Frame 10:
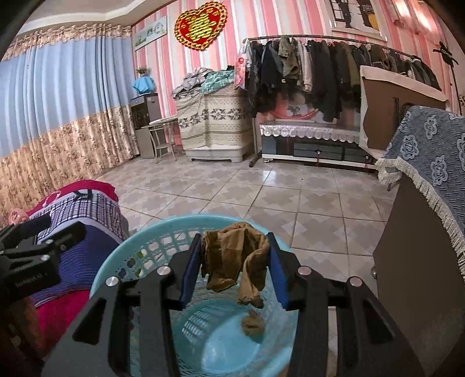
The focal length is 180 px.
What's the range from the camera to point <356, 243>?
2.4 ft
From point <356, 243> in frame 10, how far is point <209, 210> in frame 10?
3.0 ft
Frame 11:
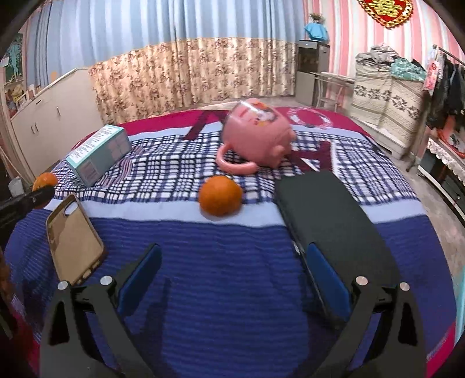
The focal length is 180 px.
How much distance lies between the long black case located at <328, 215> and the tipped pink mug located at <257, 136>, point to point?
0.4 ft
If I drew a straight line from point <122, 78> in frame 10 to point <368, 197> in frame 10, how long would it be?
11.7 ft
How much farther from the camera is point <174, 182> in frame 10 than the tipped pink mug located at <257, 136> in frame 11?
4.7 ft
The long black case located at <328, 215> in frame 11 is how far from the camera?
0.5 ft
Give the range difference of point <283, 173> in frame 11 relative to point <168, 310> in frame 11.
0.4 ft
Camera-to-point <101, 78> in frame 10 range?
5.7 ft
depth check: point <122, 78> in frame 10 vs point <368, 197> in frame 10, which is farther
Point <122, 78> in frame 10
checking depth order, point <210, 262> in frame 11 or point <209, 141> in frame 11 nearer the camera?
Point <210, 262> in frame 11
